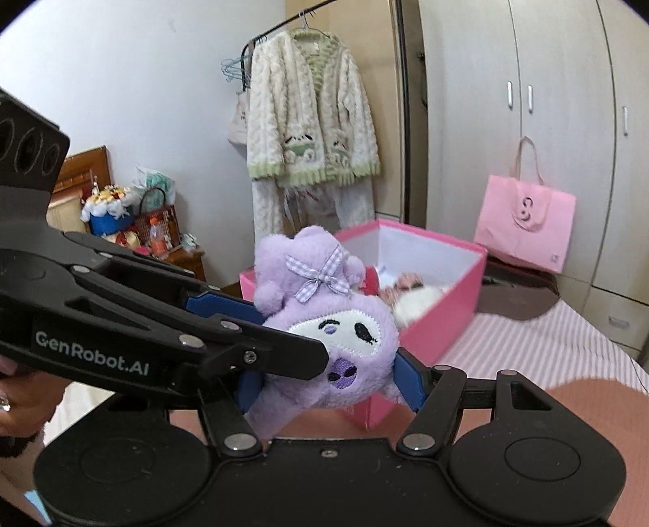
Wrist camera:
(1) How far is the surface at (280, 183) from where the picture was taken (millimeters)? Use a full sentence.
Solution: Seen from the camera, the surface at (280, 183) lies at a depth of 1076 mm.
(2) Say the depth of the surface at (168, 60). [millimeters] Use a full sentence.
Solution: The surface at (168, 60) appears at a camera distance of 1010 mm.
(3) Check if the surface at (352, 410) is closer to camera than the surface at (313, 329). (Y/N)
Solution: N
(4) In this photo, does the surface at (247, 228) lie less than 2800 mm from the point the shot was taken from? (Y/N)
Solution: Y
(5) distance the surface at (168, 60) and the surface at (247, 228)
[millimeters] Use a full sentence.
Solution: The 3D distance between the surface at (168, 60) and the surface at (247, 228) comes to 1081 mm.
